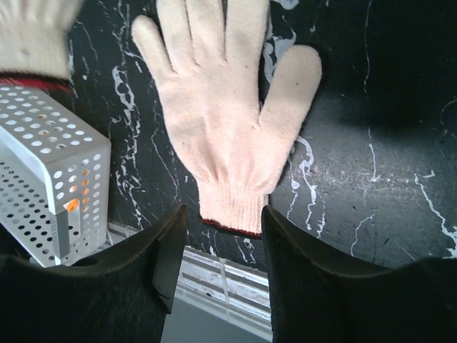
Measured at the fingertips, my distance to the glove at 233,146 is 86 mm.
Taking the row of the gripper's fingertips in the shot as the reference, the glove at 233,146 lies above it.
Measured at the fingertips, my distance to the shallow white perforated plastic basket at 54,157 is 209 mm.
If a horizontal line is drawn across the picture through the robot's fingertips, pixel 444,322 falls below it.
